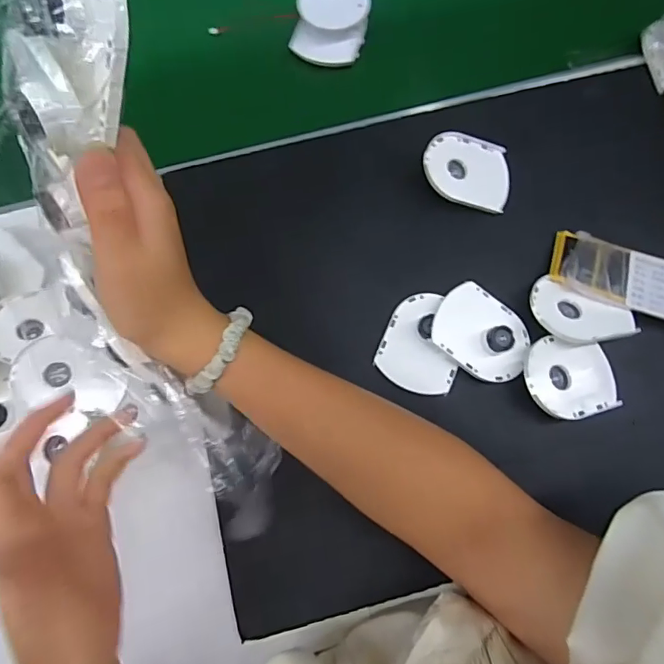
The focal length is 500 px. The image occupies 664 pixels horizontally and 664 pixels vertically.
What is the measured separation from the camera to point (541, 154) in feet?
1.51

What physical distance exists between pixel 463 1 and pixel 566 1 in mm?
138

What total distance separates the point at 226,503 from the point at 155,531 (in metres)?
0.05

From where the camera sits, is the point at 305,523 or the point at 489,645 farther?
the point at 305,523

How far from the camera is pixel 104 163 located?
203 mm

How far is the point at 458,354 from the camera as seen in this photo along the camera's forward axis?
1.193 ft

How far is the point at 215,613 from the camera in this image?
0.37m

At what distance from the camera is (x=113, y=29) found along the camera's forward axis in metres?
0.17

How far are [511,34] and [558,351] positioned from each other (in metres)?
0.49

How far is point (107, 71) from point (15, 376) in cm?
27.0

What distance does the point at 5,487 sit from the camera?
9.30 inches

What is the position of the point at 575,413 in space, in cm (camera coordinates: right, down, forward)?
(17.4, 5.7, 35.2)

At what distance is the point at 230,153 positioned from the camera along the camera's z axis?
1.447 feet

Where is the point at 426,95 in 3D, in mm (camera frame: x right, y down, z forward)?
(141, -353, 716)

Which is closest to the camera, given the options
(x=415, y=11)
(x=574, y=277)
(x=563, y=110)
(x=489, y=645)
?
(x=489, y=645)

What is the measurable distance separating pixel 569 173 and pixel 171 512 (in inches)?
17.73

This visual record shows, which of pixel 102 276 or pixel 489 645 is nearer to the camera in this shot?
pixel 102 276

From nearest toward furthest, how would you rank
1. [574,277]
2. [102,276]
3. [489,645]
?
[102,276], [489,645], [574,277]

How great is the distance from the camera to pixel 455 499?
11.23 inches

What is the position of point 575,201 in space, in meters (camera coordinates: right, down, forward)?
(0.231, -0.124, 0.457)

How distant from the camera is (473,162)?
15.89 inches

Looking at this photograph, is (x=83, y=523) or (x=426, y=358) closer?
(x=83, y=523)

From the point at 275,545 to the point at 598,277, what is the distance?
35.4 centimetres
